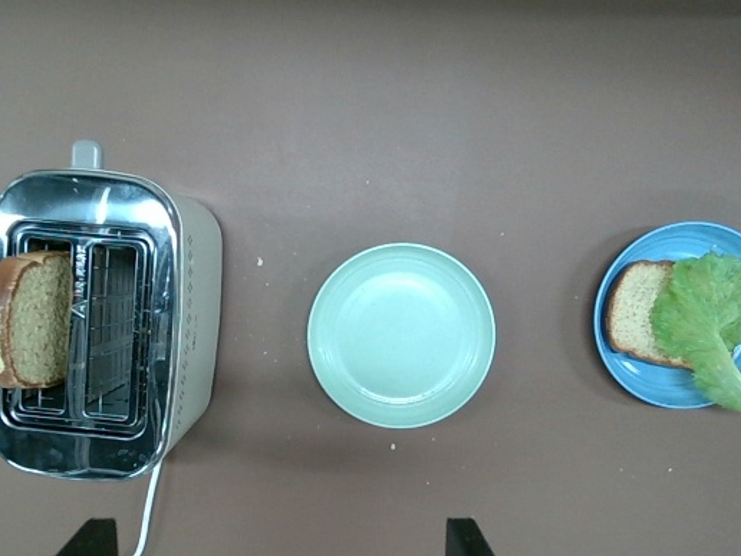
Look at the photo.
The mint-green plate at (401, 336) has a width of 20.0 centimetres.
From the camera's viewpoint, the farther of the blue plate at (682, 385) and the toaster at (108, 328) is the blue plate.
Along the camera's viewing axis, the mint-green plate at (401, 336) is 60.7 centimetres out.
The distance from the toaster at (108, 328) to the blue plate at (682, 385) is 59.0 centimetres.
